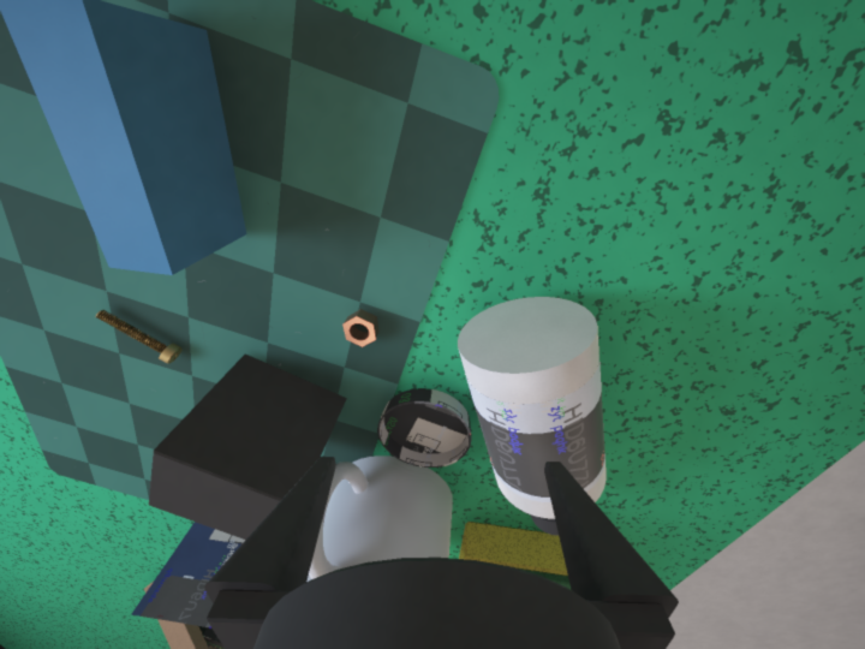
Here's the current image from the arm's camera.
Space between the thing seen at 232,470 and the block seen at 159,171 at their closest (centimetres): 7.4
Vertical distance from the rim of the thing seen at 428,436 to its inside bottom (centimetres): 0.9
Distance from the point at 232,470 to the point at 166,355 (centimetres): 9.2
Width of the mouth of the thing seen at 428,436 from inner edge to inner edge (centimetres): 5.5
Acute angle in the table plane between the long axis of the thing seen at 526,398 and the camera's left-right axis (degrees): 74
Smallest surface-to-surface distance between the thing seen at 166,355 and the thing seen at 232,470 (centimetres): 3.5
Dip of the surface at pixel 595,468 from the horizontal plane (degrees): 46
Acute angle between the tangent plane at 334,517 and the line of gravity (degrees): 1
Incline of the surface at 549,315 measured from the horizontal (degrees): 90
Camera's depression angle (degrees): 58
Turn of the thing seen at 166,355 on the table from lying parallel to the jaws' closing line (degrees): 37
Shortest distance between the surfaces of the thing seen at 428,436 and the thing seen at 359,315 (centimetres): 4.1
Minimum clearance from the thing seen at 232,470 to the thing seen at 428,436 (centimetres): 2.3
